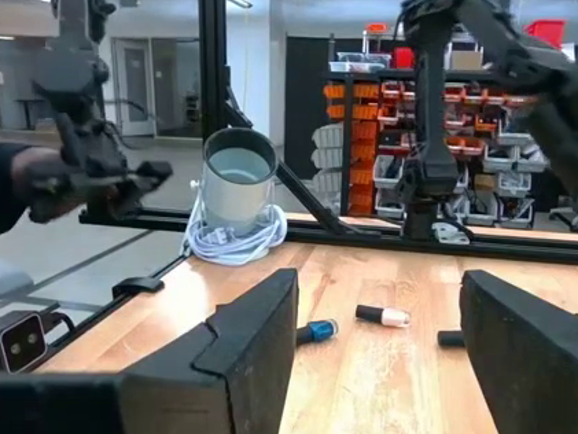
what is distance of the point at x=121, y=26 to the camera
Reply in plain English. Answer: The z-distance from the camera to the point at x=121, y=26 is 532.0 centimetres.
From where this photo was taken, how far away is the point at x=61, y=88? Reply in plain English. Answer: Measured from the camera, the point at x=61, y=88 is 45.3 centimetres away.
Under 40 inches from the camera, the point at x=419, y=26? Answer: Yep.
